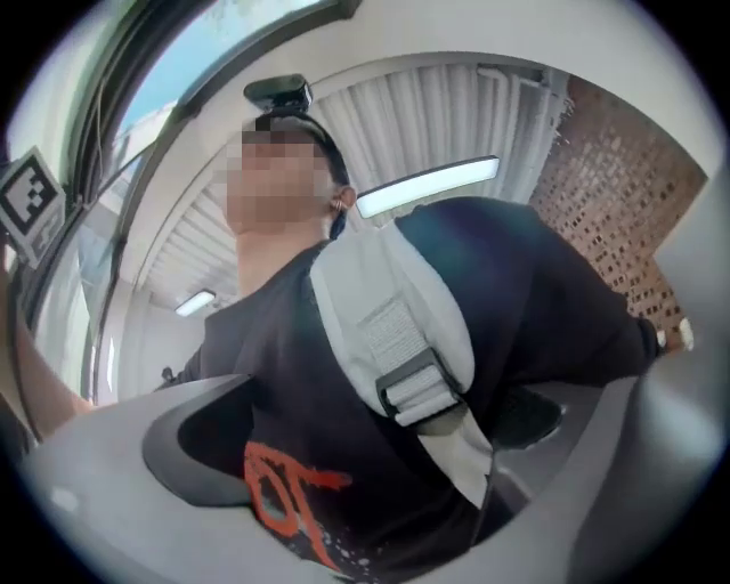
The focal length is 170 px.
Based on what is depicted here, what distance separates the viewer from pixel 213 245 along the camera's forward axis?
1.647 meters

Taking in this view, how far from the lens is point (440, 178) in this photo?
1.298 metres

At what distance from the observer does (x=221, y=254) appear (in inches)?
71.46

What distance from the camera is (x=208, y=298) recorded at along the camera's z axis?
73.56 inches

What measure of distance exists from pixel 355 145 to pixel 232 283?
261.9cm

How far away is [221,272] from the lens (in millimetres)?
2069

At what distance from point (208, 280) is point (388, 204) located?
9.154ft

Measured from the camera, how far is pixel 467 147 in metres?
1.321

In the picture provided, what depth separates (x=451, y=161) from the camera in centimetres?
147.9

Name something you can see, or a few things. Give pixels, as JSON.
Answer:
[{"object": "grey strap", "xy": [395, 343]}]

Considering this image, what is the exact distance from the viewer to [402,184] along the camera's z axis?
126.2 cm

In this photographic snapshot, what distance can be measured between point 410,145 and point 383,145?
255 millimetres

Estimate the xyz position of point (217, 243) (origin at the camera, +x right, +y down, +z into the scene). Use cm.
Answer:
(-180.4, -56.5, 164.4)

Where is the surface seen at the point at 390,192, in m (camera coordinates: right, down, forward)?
(0.191, -0.814, 1.302)
